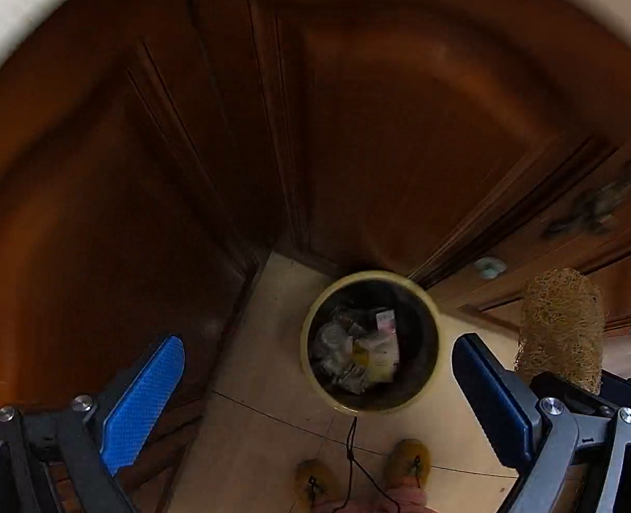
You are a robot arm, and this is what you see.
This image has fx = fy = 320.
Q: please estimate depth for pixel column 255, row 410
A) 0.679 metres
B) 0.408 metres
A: A
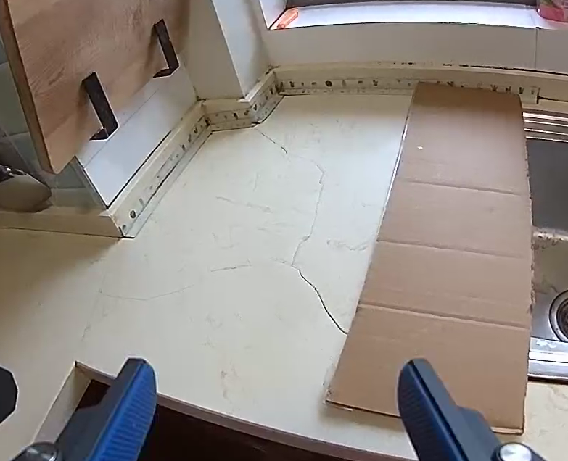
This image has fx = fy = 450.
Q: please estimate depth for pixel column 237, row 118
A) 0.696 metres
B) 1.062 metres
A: A
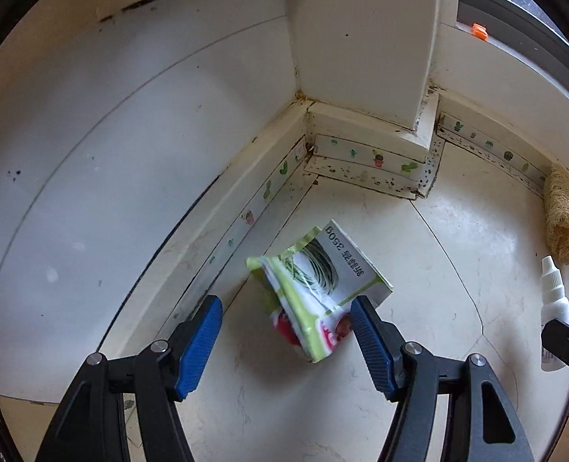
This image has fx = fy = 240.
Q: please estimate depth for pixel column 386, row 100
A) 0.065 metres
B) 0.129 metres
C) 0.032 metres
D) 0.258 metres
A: B
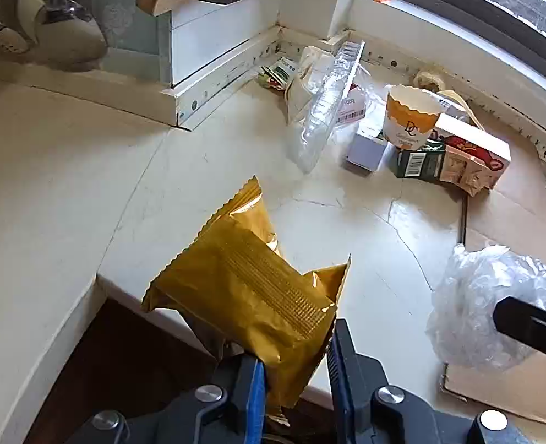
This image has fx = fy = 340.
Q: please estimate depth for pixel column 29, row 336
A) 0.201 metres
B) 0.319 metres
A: A
